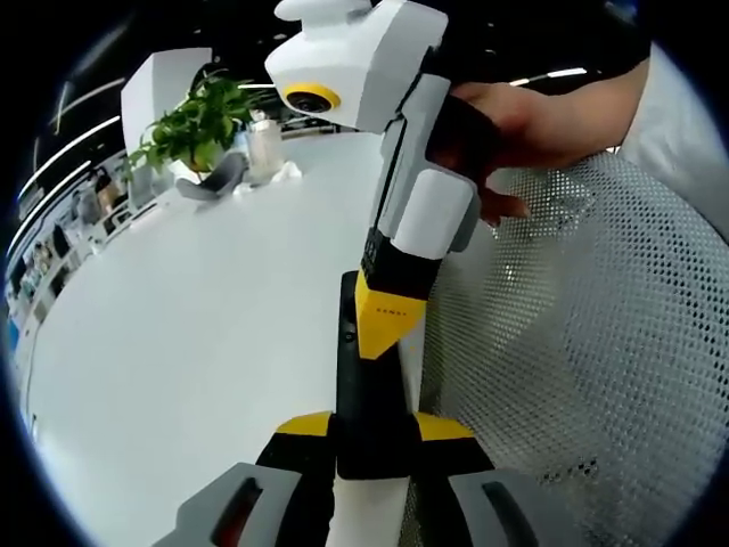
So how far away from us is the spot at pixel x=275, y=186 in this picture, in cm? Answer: 42.0 centimetres
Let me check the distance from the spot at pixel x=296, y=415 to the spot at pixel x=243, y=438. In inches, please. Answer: 1.5 inches
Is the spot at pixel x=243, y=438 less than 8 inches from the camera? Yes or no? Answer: Yes
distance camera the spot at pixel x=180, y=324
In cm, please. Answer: 16.9 centimetres
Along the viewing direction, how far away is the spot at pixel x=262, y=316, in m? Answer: 0.178 metres
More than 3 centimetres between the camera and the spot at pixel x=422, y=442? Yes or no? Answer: Yes
